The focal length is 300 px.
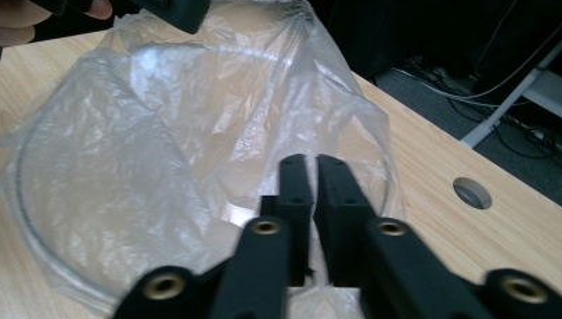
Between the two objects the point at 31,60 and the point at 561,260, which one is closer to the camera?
the point at 561,260

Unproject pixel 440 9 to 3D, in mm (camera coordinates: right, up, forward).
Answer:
(930, 873, 1721)

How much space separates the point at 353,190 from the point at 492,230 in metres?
0.345

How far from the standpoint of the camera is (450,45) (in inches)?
72.51

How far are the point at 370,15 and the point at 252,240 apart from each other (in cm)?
154.6

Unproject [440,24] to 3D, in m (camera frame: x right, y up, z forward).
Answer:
(0.991, 0.836, 1.835)

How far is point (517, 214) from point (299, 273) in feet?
1.319

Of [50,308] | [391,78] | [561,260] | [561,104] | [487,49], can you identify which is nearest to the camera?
[50,308]

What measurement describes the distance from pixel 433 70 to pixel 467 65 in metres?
0.210

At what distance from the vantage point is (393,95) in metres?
1.716

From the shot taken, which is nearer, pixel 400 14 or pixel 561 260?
pixel 561 260

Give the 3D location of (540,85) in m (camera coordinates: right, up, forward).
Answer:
(1.271, 0.362, 1.444)

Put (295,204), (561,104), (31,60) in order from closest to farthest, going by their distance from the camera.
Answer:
(295,204)
(31,60)
(561,104)

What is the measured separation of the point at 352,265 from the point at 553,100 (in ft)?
6.037

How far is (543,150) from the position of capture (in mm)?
1613

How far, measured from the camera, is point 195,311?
0.179 feet

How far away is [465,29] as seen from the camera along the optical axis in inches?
68.25

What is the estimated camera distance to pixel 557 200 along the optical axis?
4.460 feet

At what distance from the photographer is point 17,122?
0.331 meters

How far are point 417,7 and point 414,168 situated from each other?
1.461m

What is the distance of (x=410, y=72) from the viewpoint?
192.0cm

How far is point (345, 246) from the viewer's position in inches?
3.03
